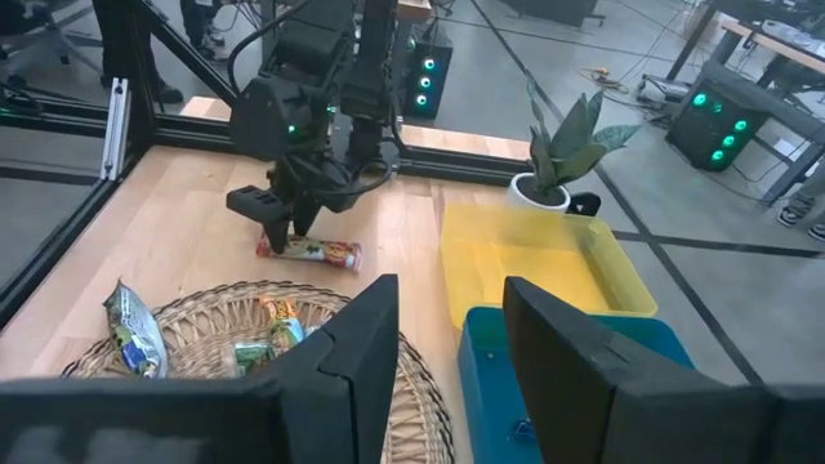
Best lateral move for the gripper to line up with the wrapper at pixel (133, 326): left.
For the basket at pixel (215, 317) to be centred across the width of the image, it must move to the right.
